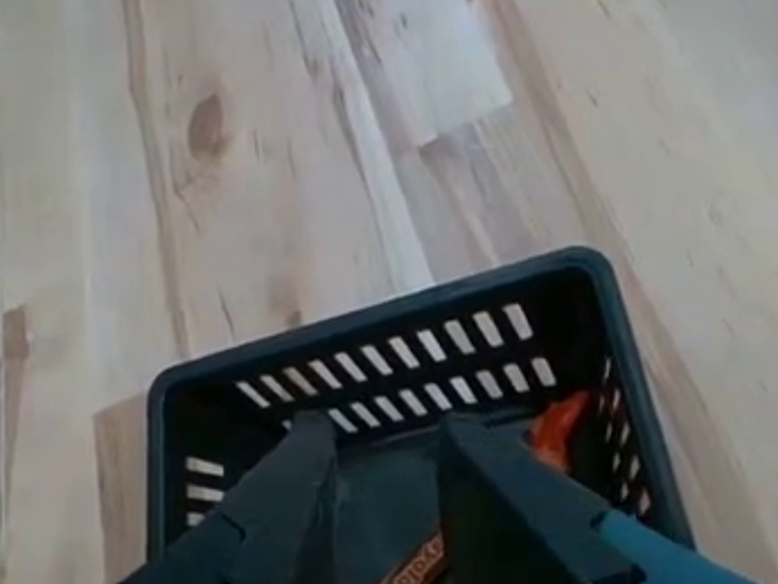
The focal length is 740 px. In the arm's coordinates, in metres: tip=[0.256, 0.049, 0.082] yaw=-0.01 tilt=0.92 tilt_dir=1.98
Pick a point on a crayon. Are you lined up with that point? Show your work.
Crayon: at (418, 571)
Spot straight below the gripper: (538, 539)
Error right in the image ≈ -0.028 m
Error up in the image ≈ -0.008 m
Image right, in the arm's axes = (cos(yaw), sin(yaw)) = (cos(-0.01), sin(-0.01)) = (1.000, -0.010)
Image up, in the arm's axes = (-sin(yaw), cos(yaw)) = (0.010, 1.000)
Move = error right × image right + error up × image up = -0.028 × (1.000, -0.010) + (-0.008) × (0.010, 1.000) = (-0.028, -0.008) m
Goal = tip + move = (0.256, 0.049) + (-0.028, -0.008) = (0.228, 0.041) m
Length of the move = √((-0.028)² + (-0.008)²) = 0.029 m
Lined up (within 0.02 m)? 0.029 ≥ 0.02, so no
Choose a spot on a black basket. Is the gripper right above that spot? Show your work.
Black basket: at (483, 346)
Spot straight below the gripper: (538, 539)
Error right in the image ≈ 0.001 m
Error up in the image ≈ 0.038 m
Image right, in the arm's axes = (cos(yaw), sin(yaw)) = (cos(-0.01), sin(-0.01)) = (1.000, -0.010)
Image up, in the arm's axes = (-sin(yaw), cos(yaw)) = (0.010, 1.000)
Move = error right × image right + error up × image up = 0.001 × (1.000, -0.010) + 0.038 × (0.010, 1.000) = (0.001, 0.038) m
Goal = tip + move = (0.256, 0.049) + (0.001, 0.038) = (0.257, 0.087) m
Length of the move = √(0.001² + 0.038²) = 0.038 m
Lined up (within 0.02 m)? 0.038 ≥ 0.02, so no
